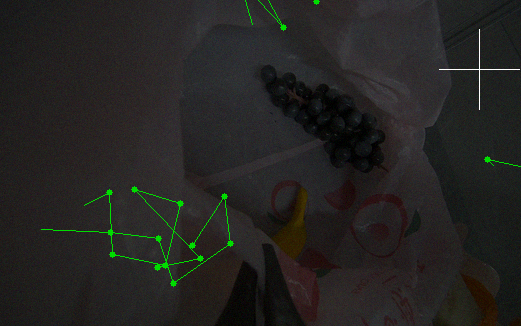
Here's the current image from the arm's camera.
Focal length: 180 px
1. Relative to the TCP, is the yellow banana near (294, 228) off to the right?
Yes.
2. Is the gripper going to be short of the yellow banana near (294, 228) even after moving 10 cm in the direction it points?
No.
